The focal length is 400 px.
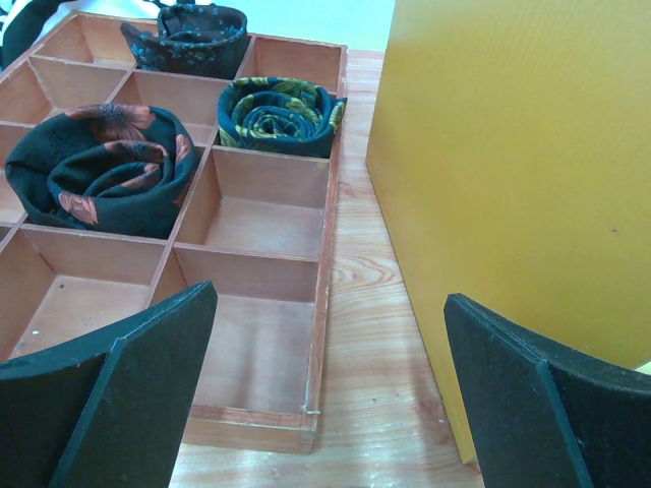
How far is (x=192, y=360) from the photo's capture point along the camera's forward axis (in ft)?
0.42

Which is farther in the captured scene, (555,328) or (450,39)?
(450,39)

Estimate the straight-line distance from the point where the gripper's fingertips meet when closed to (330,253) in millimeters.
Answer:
78

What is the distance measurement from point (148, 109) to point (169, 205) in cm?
7.5

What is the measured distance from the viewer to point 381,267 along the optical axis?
0.921 ft

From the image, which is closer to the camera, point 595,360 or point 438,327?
point 595,360

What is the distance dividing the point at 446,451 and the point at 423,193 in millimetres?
141

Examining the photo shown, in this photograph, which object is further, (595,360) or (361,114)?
(361,114)

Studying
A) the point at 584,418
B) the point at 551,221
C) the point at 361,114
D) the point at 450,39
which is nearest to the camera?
the point at 584,418

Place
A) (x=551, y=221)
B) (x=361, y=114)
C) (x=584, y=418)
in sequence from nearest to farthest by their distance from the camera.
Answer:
(x=584, y=418) → (x=551, y=221) → (x=361, y=114)

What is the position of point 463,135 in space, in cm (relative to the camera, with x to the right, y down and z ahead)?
(5.9, -5.0, 17.8)

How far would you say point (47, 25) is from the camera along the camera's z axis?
0.34 metres

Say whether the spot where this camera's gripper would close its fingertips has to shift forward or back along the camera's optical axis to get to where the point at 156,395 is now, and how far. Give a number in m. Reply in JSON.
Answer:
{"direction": "back", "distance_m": 0.048}

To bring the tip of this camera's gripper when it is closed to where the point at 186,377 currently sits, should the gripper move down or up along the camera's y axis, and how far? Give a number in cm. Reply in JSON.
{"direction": "down", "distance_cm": 2.2}

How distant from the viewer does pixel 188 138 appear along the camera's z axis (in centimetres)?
24.1

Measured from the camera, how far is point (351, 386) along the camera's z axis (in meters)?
0.23

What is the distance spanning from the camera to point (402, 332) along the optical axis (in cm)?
25.0

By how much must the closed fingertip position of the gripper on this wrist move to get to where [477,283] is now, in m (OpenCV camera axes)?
(0.065, -0.003, 0.026)

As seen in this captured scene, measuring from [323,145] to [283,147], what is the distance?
0.090 ft

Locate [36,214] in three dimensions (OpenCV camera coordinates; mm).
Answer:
(-157, -18, 208)

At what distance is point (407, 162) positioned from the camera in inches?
9.76

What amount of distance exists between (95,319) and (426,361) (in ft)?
0.66

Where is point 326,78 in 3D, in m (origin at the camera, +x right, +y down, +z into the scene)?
(-0.006, -0.170, 0.399)

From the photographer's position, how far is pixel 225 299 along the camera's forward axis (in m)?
0.25

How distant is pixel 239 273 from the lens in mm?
233

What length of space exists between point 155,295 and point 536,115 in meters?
0.18

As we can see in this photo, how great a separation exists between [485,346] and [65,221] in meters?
0.22
